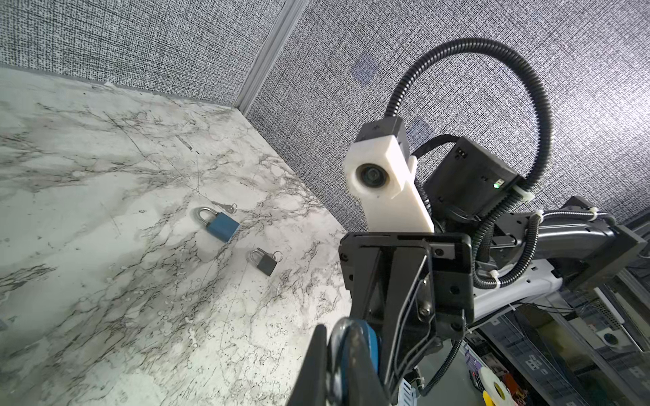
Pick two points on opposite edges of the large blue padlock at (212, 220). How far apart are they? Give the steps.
Real span ≈ 7.6 cm
Endpoints: (197, 210), (233, 234)
Apparent span = √((233 − 197)² + (234 − 210)²) = 43 px
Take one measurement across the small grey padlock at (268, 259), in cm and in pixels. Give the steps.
Real span ≈ 5.0 cm
Endpoints: (254, 249), (276, 265)
Apparent span = √((276 − 254)² + (265 − 249)²) = 27 px
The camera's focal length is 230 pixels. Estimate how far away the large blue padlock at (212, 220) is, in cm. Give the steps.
Depth = focal length × real span / apparent span = 230 × 7.6 / 43 = 40.7 cm
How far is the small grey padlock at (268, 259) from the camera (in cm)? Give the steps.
Depth = focal length × real span / apparent span = 230 × 5.0 / 27 = 42.6 cm
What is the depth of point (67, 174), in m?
0.299
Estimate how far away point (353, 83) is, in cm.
68.1
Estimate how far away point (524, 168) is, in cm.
59.6
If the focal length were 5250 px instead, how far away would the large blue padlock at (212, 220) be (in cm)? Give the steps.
Depth = focal length × real span / apparent span = 5250 × 7.6 / 43 = 927.9 cm
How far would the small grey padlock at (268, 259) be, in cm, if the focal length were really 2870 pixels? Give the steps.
Depth = focal length × real span / apparent span = 2870 × 5.0 / 27 = 531.5 cm
